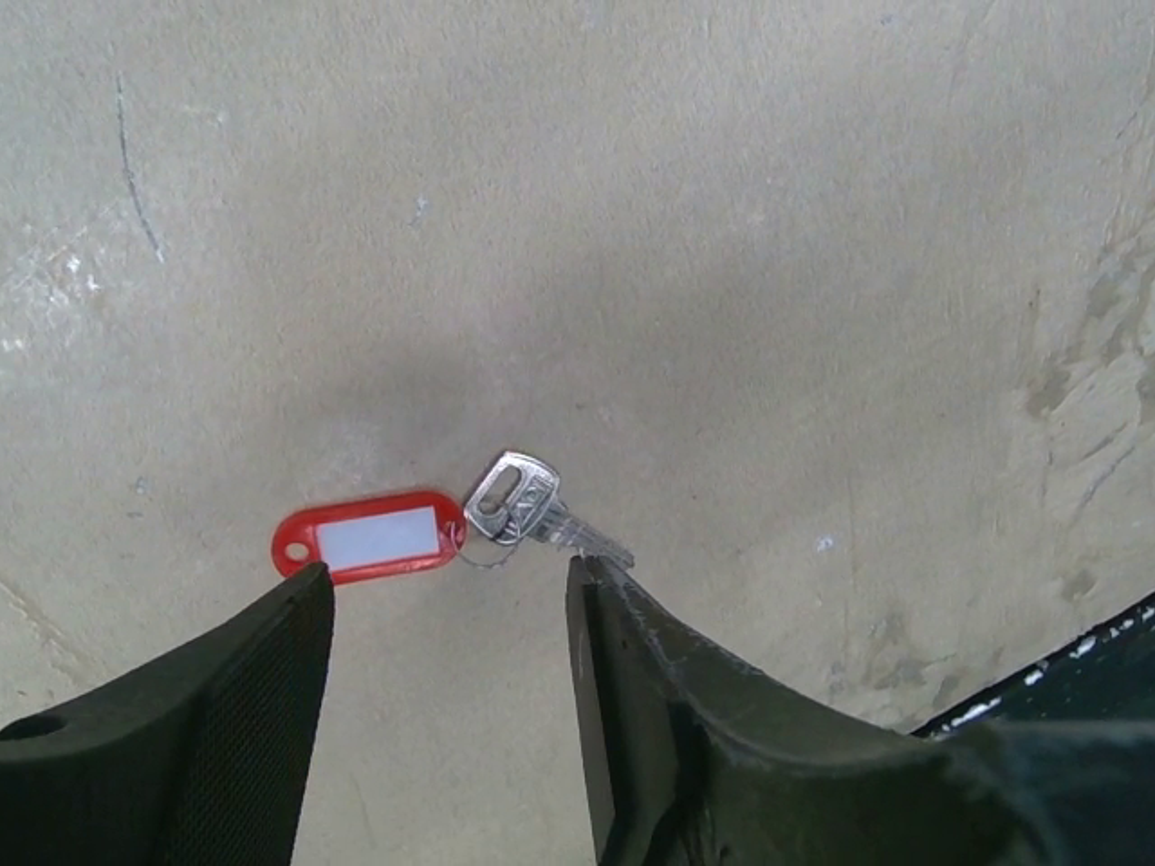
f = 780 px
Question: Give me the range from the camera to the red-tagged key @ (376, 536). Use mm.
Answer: About 196 mm.

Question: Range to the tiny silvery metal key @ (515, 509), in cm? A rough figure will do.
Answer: About 20 cm.

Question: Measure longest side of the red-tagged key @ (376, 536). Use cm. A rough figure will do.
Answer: About 5 cm, I think.

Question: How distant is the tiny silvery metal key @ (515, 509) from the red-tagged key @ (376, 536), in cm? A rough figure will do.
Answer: roughly 4 cm

